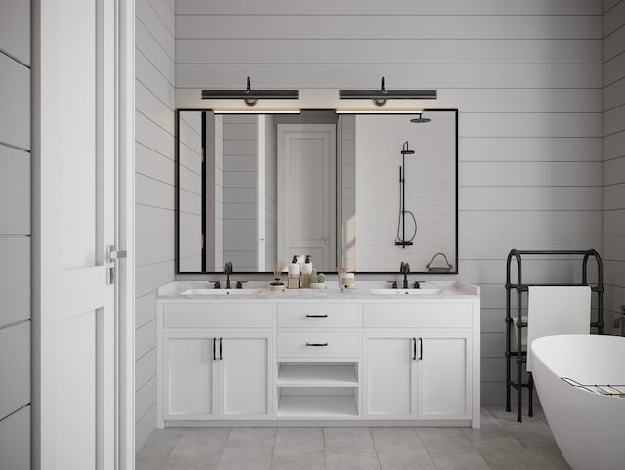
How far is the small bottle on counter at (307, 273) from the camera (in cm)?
352.0
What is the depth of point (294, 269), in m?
3.46
